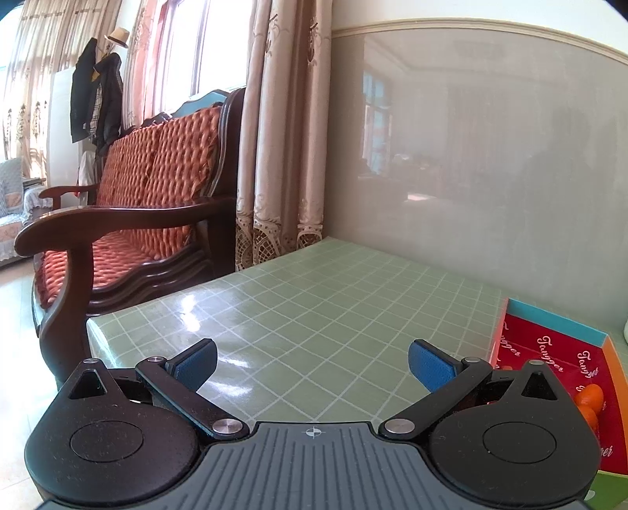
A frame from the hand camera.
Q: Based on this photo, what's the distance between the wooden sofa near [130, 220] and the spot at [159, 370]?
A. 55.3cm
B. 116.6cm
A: A.
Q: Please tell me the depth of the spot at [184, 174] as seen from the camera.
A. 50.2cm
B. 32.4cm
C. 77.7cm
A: C.
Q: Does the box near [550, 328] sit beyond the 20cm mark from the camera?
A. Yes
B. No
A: A.
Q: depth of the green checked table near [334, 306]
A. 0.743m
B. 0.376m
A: B.
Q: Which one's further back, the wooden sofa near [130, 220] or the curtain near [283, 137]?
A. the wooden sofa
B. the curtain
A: B.
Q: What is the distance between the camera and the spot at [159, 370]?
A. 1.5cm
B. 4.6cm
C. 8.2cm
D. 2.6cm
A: C.
